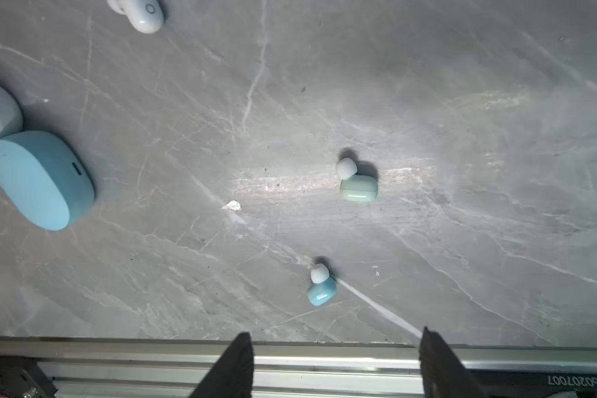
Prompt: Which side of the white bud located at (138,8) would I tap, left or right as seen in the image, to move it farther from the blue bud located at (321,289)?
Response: right

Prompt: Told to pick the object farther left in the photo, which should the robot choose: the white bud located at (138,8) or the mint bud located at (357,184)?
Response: the white bud

